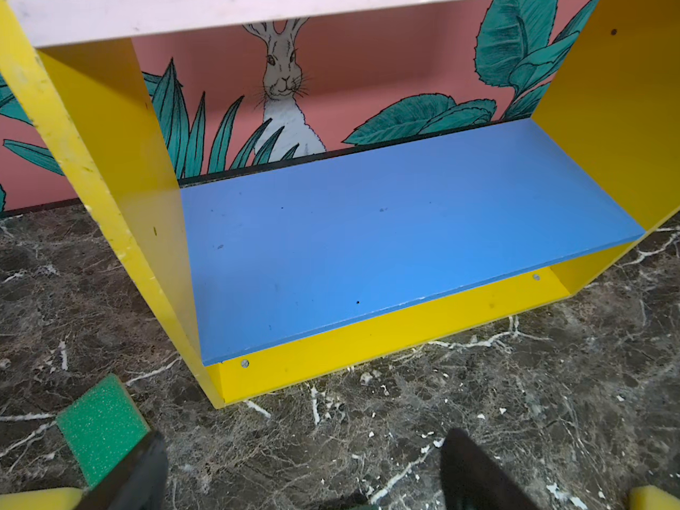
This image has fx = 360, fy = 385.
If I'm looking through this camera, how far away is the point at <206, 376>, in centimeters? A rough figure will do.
33

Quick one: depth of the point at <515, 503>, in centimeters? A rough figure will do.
7

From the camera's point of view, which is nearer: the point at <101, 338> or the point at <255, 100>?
point at <101, 338>

